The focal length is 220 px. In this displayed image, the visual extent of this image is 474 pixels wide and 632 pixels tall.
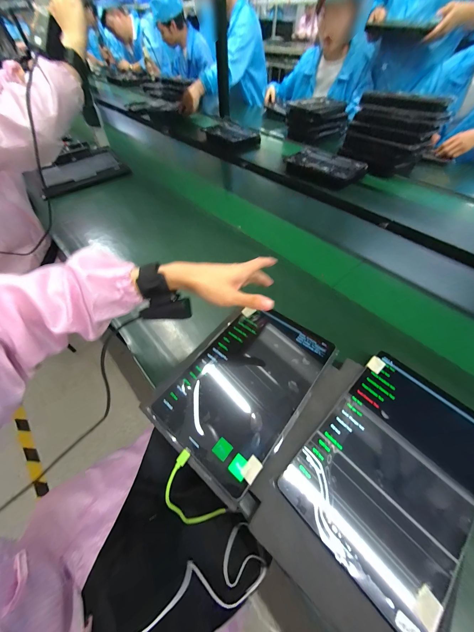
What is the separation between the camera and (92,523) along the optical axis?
356 mm

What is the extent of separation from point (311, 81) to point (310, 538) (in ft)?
5.764

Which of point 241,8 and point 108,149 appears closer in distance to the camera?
point 108,149

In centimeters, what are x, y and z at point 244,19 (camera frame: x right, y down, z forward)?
(4.2, -161.3, 121.9)

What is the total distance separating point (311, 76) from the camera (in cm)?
115.4

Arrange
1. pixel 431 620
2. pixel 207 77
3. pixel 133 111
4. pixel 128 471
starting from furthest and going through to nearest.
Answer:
pixel 133 111 > pixel 207 77 > pixel 128 471 > pixel 431 620

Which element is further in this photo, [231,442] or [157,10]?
[157,10]

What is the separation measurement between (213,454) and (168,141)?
1.372 m

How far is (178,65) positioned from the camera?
5.818ft

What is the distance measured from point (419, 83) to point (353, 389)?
152.7cm

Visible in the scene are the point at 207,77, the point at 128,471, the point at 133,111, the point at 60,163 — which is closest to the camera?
the point at 128,471

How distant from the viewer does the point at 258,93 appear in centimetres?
149.6

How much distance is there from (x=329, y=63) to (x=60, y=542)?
1933 millimetres

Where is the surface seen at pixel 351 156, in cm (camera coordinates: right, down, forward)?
(44.4, -61.9, 86.8)

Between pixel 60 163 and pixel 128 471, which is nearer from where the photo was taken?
pixel 128 471

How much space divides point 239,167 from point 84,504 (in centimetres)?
109.1

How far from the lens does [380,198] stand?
76.5cm

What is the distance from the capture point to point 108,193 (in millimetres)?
802

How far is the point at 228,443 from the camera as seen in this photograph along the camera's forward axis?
0.962ft

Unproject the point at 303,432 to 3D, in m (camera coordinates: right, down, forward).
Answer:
(0.088, 0.156, 0.299)

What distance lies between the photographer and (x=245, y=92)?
1.394 metres

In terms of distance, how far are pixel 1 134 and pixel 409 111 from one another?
3.507ft

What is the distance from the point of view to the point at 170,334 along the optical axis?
43.2 centimetres
